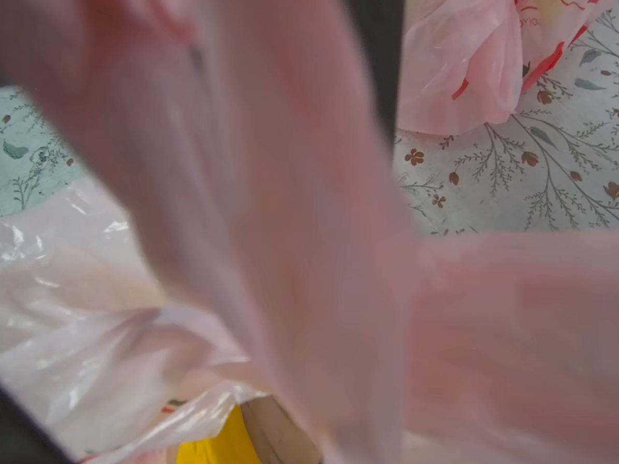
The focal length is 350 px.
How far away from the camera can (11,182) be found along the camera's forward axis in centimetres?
33.9

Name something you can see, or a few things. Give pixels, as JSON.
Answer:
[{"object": "twisted handle", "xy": [261, 209]}]

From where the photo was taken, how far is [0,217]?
0.325 m

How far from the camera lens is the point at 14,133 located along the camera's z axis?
36.1cm

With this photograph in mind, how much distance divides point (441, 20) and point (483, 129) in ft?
0.379

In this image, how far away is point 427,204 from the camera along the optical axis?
11.31 inches

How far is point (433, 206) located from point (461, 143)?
0.070 m

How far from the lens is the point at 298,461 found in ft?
0.731

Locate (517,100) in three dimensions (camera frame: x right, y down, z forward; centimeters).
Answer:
(16.4, -9.7, 25.3)

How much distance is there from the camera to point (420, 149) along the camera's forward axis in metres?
0.309

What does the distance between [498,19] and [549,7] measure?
0.333 ft

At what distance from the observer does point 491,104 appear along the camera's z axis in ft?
0.832

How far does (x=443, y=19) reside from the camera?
9.26 inches

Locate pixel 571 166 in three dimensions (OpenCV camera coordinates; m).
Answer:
(0.240, -0.056, 0.287)
